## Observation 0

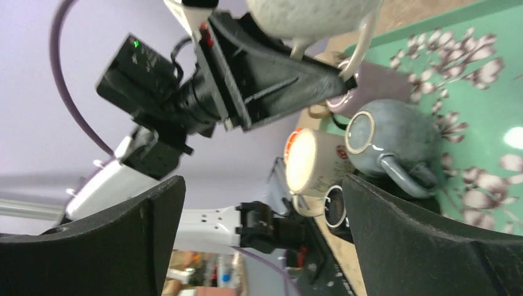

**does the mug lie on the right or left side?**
right

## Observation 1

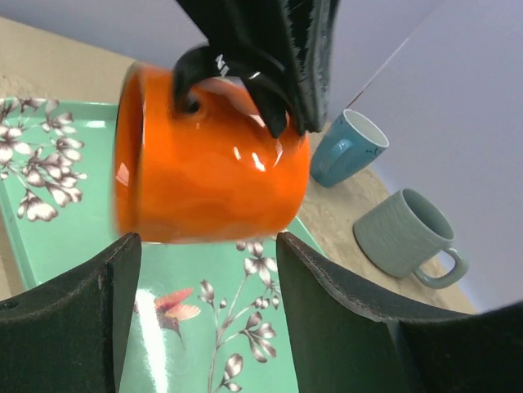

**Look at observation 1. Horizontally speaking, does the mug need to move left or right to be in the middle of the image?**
left

